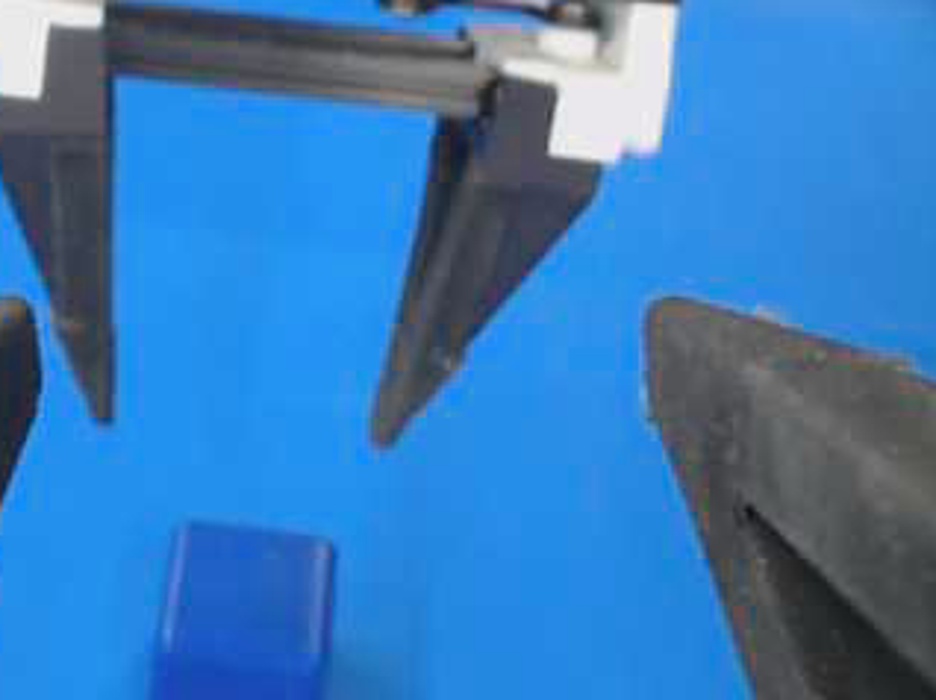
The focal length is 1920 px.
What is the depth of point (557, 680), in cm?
49.5
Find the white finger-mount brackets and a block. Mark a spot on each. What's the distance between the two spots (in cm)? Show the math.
White finger-mount brackets: pixel (1, 10), depth ≈ 31.2 cm
Block: pixel (239, 636), depth ≈ 43.4 cm
Gap in the image plane ≈ 13.0 cm
Depth gap = 43.4 − 31.2 = 12.2 cm
Total distance = √(gap in the image plane² + depth gap²) = √(13.0² + 12.2²) = 17.8 cm
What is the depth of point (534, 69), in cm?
32.1
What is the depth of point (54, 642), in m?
0.47
